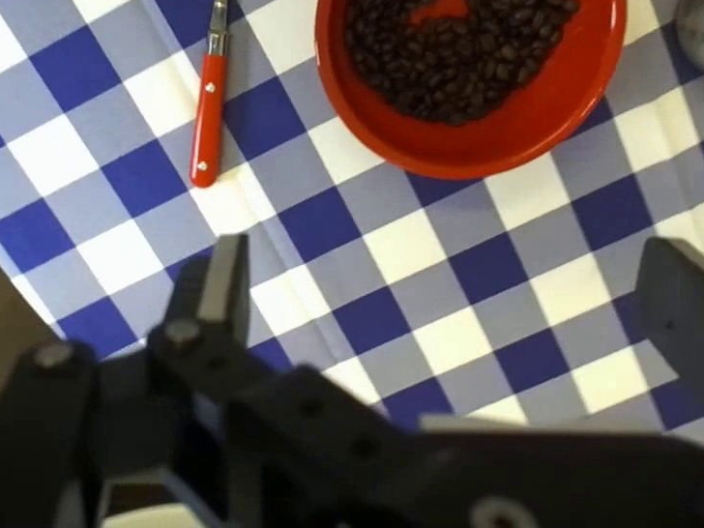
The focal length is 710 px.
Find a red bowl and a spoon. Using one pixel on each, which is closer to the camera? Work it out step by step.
Red bowl: pixel (601, 16), depth: about 38.1 cm
Spoon: pixel (215, 93), depth: about 43.6 cm
Depths: 38.1 < 43.6
Closer to the camera: red bowl
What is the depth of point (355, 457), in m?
0.08
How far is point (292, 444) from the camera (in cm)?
8.5
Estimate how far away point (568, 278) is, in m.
0.48
